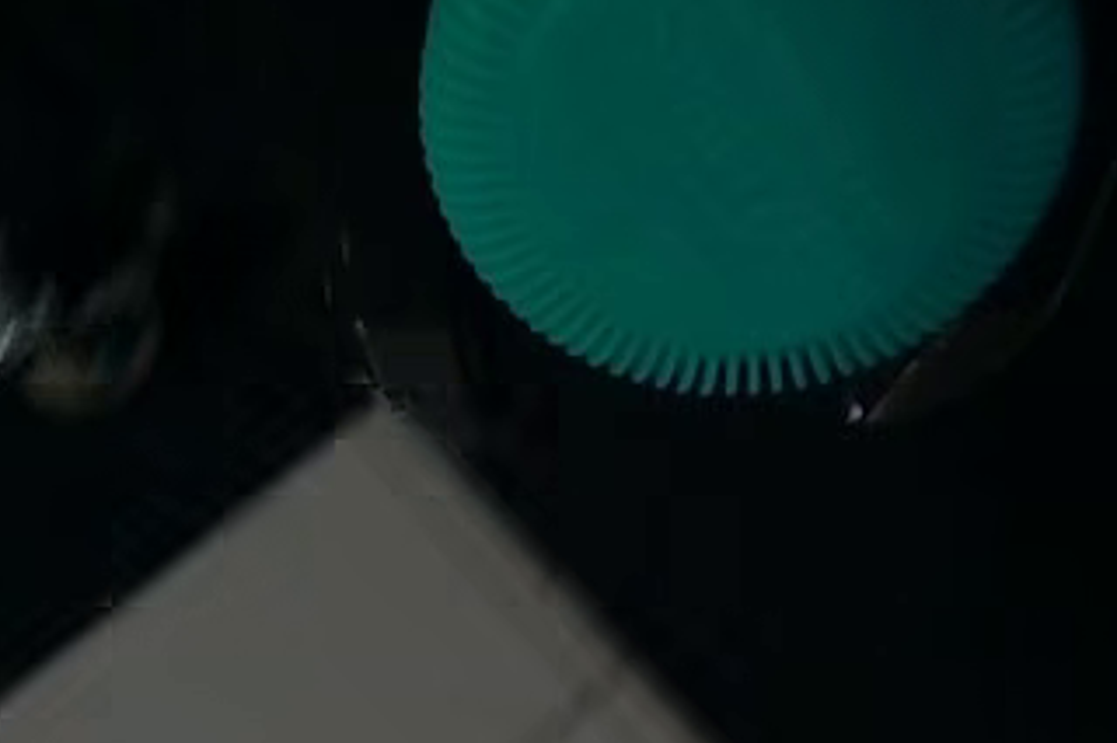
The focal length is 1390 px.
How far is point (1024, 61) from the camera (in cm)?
6.6
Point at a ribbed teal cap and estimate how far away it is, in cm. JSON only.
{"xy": [755, 81], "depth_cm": 6.6}
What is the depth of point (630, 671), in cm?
66.0
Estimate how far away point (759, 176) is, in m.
0.069
